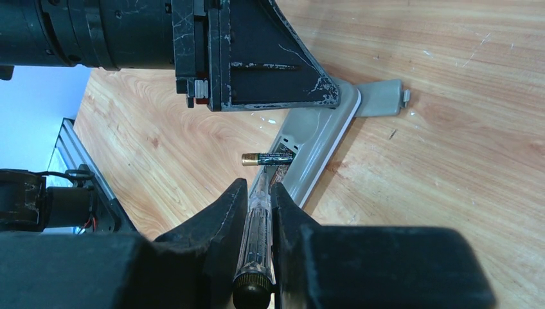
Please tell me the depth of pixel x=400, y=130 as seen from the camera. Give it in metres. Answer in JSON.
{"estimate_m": 0.180}
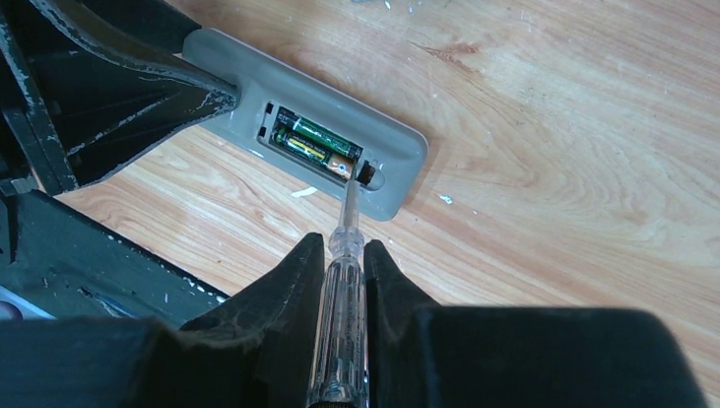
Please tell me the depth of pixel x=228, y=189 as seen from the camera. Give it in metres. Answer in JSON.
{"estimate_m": 0.255}
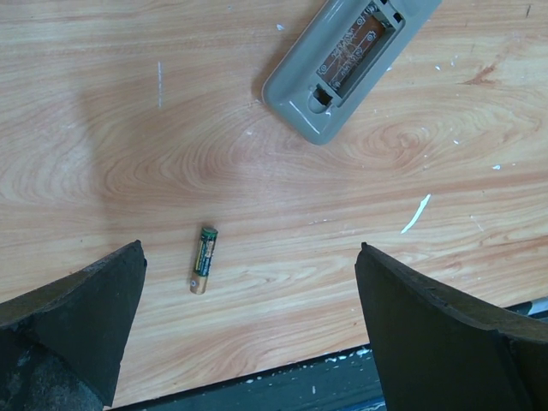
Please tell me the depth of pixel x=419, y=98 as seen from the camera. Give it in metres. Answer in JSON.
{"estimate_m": 0.241}
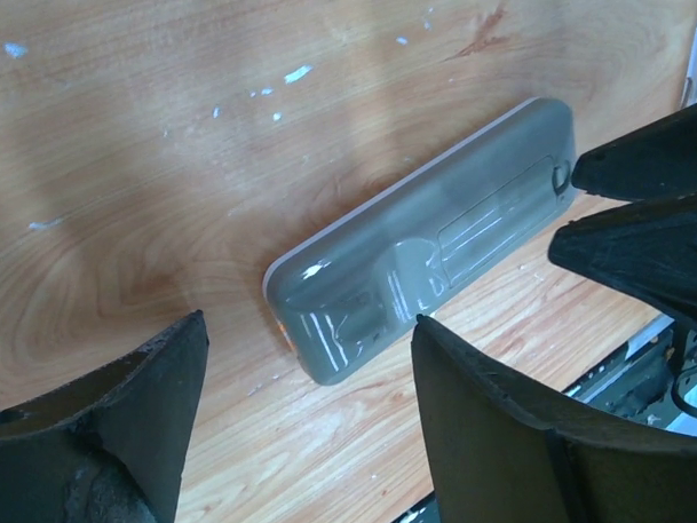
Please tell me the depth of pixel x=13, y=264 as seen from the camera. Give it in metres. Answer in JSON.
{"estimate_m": 0.116}
